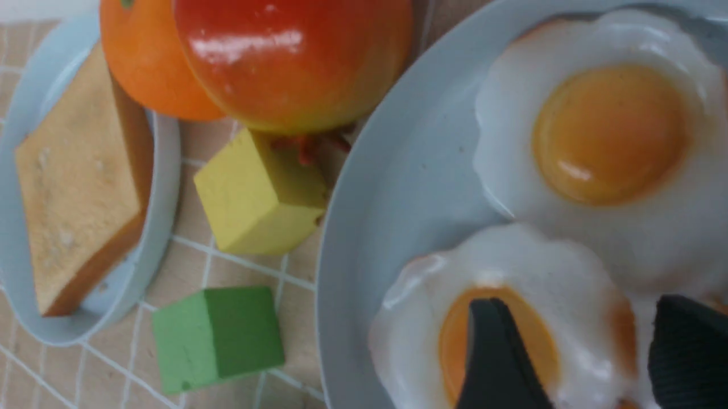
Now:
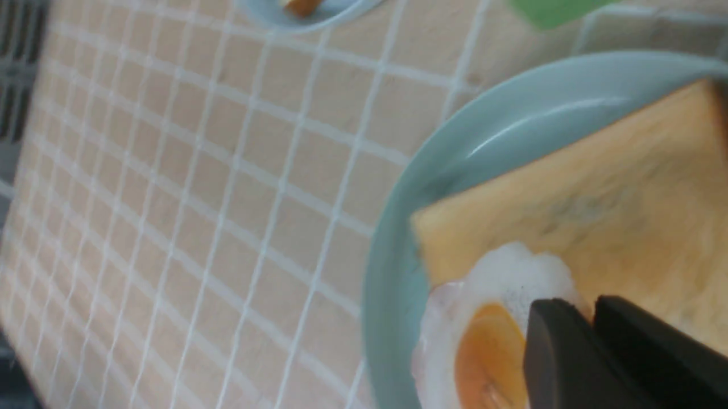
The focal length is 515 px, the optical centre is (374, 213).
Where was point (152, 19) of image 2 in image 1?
out of view
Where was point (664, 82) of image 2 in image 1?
out of view
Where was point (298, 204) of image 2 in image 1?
out of view
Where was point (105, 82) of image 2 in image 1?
out of view
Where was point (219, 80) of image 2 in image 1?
[16, 344]
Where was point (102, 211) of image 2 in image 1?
out of view
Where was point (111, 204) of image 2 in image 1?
out of view
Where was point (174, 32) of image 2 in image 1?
out of view
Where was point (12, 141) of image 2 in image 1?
out of view
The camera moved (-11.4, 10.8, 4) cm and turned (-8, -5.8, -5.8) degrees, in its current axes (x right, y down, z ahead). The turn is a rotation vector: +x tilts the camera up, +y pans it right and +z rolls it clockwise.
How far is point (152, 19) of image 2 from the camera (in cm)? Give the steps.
In image 1: out of view, so can't triangulate
Depth by eye ≈ 42.8 cm
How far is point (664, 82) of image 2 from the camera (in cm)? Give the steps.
In image 1: out of view, so can't triangulate
Depth by eye ≈ 17.3 cm
